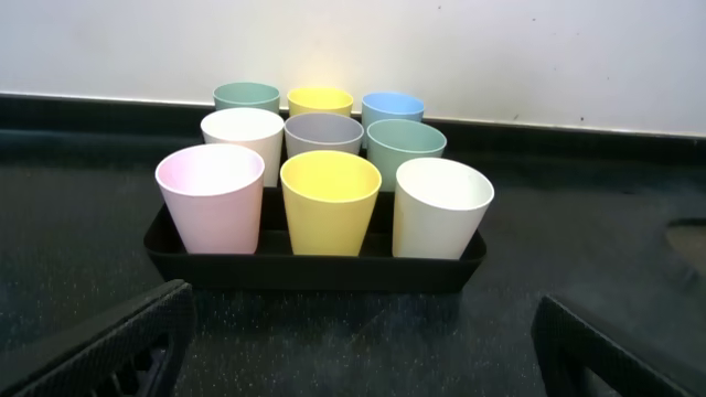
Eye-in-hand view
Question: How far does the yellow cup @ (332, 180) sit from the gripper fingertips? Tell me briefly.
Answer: The fingertips are 210 millimetres from the yellow cup @ (332, 180).

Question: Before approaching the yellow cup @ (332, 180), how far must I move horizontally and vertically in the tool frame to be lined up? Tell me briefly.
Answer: Go 24 millimetres to the left and 45 millimetres down.

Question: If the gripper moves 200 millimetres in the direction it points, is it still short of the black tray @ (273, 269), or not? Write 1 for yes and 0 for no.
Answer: 0

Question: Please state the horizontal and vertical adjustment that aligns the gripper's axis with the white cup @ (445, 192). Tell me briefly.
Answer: Shift 71 millimetres to the right and 56 millimetres down.

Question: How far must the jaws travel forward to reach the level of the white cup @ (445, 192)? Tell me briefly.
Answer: 209 millimetres ahead.

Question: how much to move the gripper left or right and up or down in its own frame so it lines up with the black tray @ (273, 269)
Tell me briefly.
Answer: Move 63 millimetres to the left and 90 millimetres down.

